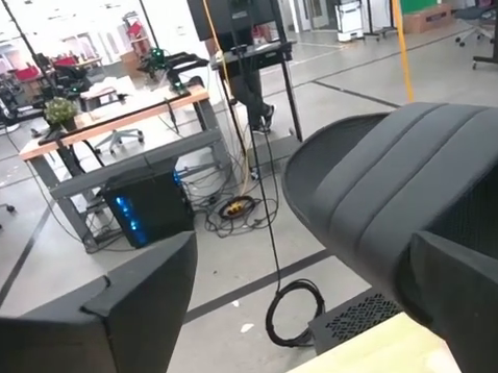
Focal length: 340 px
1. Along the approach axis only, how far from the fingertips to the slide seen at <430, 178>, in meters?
roughly 0.022 meters
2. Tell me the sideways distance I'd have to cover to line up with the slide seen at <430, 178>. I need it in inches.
right: 1.8 inches
